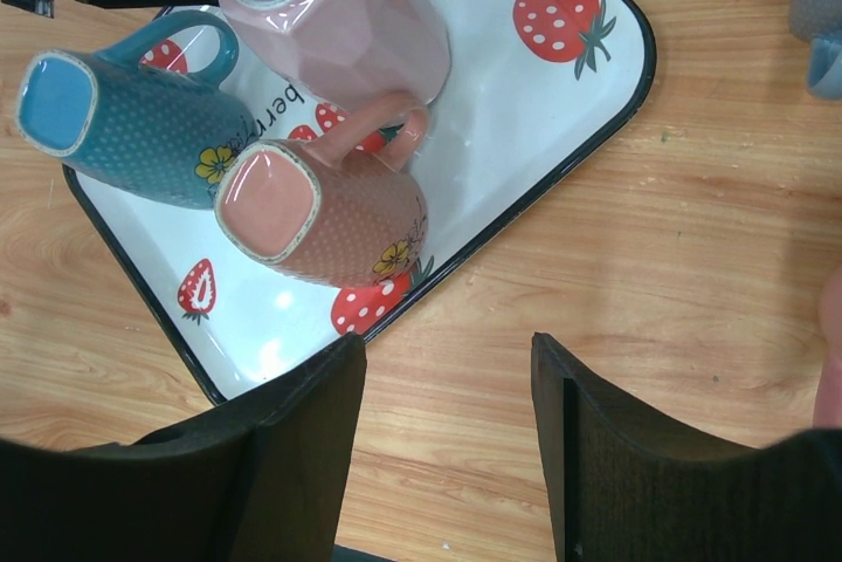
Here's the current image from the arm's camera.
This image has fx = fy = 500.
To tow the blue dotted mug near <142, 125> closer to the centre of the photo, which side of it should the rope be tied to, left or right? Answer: right
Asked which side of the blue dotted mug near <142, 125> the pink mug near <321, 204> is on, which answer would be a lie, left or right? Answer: left
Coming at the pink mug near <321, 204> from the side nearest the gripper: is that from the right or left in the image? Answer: right
